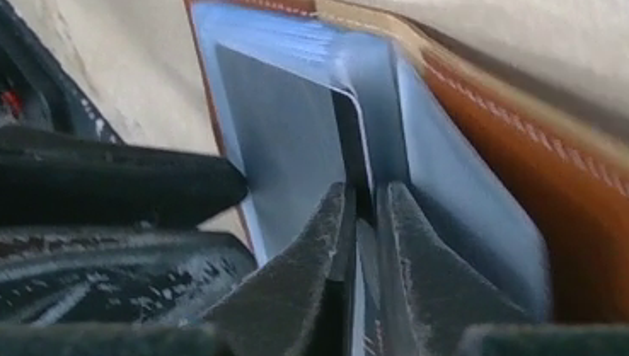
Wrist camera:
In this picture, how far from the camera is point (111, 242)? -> 16.4 cm
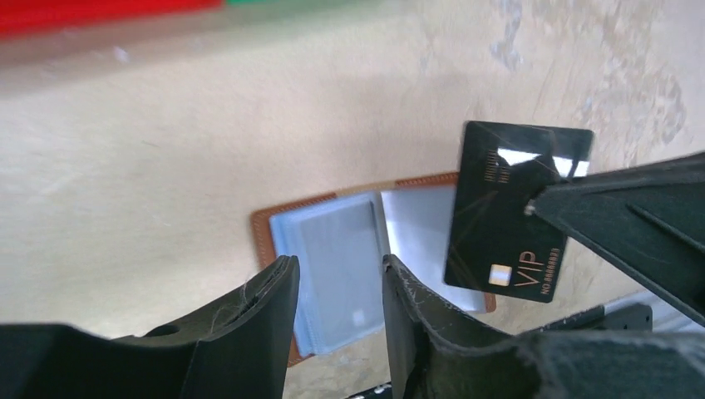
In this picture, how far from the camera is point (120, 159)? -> 18.7 cm
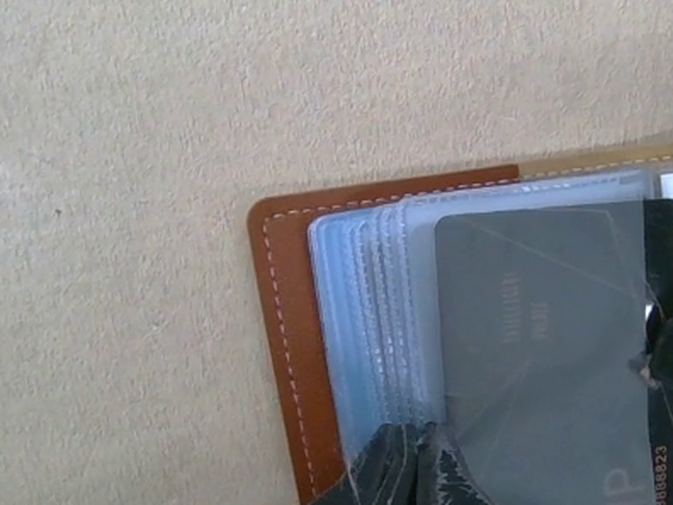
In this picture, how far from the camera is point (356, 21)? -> 15.3 cm
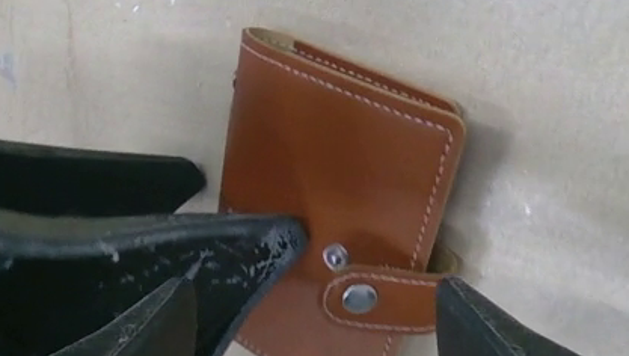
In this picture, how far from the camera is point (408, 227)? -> 18.0 cm
